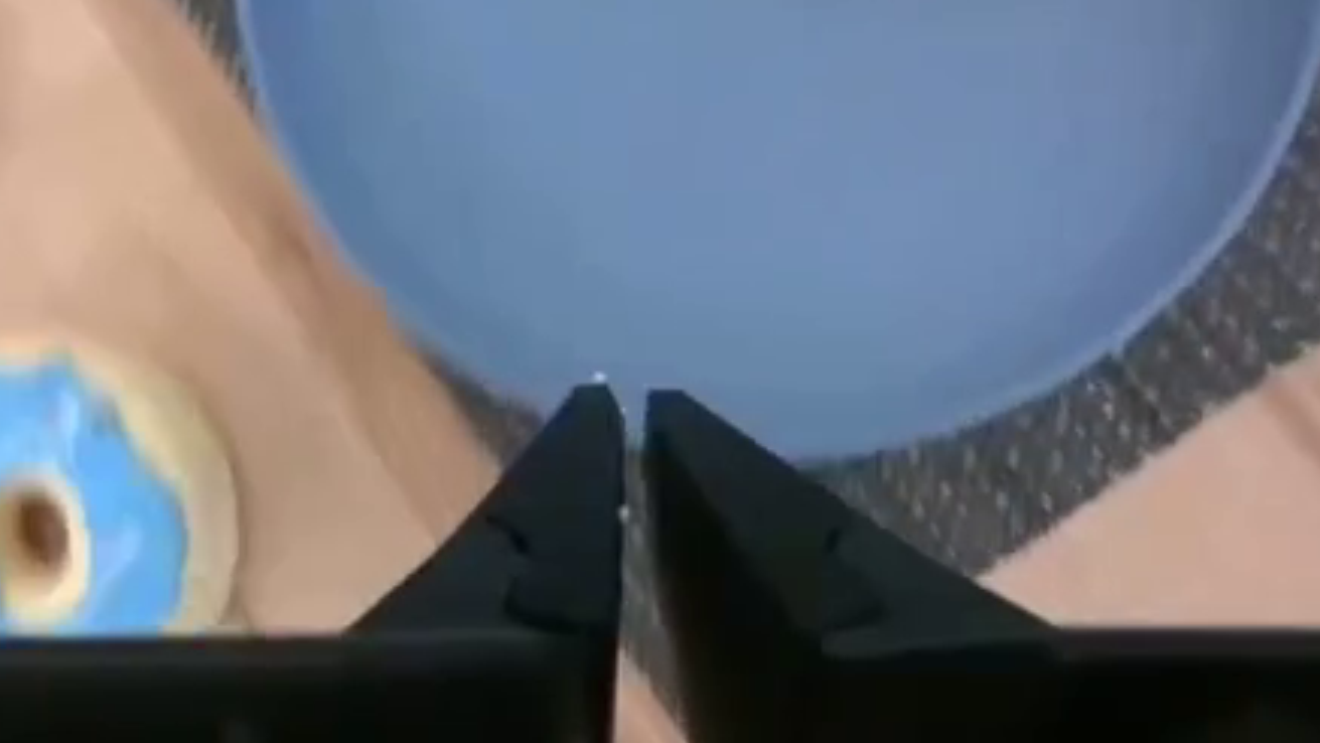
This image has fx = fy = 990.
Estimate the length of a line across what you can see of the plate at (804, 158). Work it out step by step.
Actual size ≈ 18.5 cm
Edge pixels: (255, 83), (1312, 83)
Size in the image = 1312 - 255 = 1057 px
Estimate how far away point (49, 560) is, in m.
0.201
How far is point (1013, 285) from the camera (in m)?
0.178
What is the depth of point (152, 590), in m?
0.191
